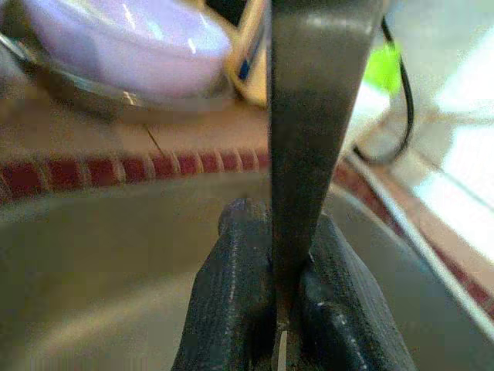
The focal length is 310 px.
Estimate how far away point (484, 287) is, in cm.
25.9
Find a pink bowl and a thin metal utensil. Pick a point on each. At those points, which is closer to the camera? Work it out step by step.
Pink bowl: pixel (153, 48), depth ~ 18.2 cm
Thin metal utensil: pixel (321, 38), depth ~ 3.8 cm
Depths: 3.8 < 18.2
Answer: thin metal utensil
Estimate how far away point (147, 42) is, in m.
0.179
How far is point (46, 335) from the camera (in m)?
0.213
